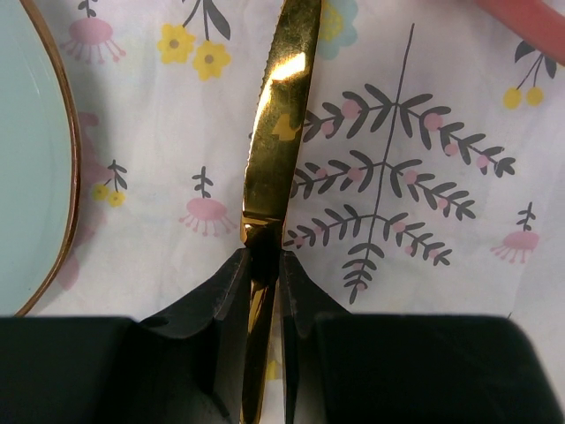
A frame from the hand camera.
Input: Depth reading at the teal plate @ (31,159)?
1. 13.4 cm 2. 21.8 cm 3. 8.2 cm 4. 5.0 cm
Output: 1.
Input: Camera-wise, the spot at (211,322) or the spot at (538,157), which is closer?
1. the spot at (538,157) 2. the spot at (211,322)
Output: 2.
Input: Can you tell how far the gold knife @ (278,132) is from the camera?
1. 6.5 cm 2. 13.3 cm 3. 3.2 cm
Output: 2.
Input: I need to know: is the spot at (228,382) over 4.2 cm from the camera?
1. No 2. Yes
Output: 2.
